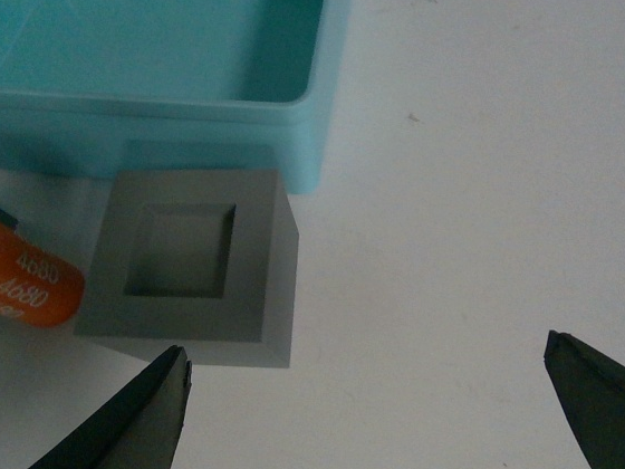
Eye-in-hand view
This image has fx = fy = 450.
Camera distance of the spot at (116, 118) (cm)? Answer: ~25.4 cm
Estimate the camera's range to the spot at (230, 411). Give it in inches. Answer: ~10.4 in
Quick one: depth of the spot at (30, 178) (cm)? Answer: ~35.1 cm
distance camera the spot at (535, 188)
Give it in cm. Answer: ~30.7 cm
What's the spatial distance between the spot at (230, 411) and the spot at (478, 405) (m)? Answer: ~0.145 m
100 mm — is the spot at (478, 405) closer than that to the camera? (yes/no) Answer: No
